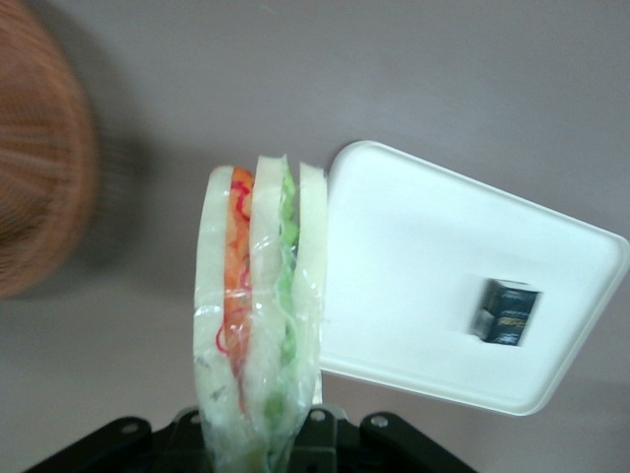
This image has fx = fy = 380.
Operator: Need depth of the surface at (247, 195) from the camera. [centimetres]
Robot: 11.0
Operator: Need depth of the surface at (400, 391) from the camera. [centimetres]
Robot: 47.3
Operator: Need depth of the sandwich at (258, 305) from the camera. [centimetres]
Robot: 10.2
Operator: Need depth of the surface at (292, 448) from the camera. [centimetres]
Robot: 9.2
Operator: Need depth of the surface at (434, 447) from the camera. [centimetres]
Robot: 9.9
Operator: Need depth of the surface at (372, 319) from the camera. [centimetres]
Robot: 43.9
